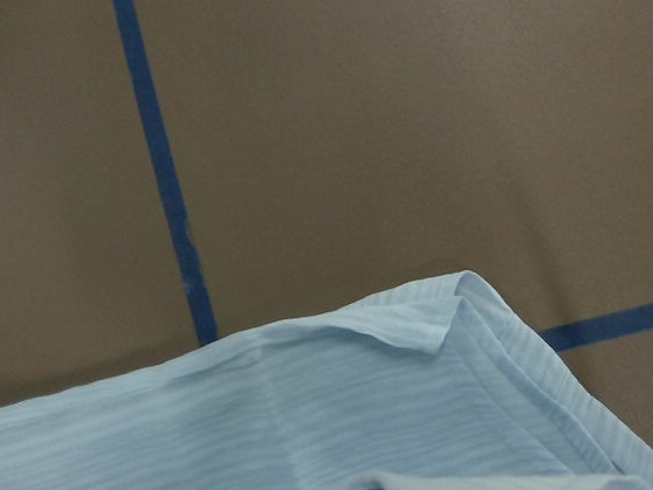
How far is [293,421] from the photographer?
0.226 m

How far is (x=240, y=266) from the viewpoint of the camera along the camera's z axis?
234 millimetres

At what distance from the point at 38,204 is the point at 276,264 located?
11.5 centimetres

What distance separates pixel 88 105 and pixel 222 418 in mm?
152

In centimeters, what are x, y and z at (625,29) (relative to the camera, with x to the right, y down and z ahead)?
(12.3, -8.8, 21.5)

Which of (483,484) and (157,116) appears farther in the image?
(157,116)

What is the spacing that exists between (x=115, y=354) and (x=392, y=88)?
0.167 metres

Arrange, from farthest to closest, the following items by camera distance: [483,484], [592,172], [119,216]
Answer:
[119,216] → [592,172] → [483,484]

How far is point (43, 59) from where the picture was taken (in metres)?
0.253

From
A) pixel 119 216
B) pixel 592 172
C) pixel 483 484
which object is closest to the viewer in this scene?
pixel 483 484

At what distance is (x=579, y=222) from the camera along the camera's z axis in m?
0.216

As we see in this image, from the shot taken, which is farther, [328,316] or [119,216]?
[119,216]

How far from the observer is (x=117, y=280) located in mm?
243

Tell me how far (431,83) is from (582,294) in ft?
0.349

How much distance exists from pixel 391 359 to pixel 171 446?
0.100 meters

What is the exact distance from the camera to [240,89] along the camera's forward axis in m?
0.238

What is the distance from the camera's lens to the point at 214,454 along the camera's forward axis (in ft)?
0.754

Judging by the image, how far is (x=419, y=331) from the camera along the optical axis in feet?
0.715

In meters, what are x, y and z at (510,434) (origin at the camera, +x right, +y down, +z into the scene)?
(0.073, 0.075, 0.214)

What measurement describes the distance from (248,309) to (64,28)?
0.514 feet

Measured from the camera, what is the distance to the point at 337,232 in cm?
23.0

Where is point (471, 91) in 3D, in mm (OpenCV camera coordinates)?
(61, -65, 225)

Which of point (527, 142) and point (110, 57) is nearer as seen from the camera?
point (527, 142)
